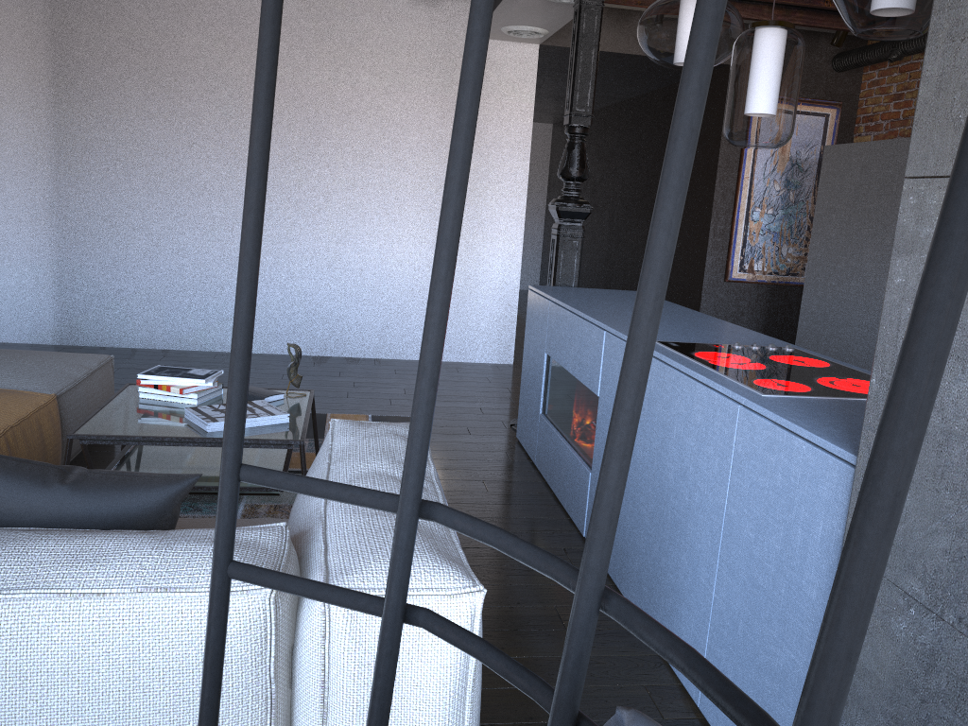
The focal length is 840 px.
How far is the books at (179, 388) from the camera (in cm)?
329.4
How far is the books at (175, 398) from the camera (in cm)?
332.6
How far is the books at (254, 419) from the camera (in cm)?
304.5
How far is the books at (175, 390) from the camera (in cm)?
332.1
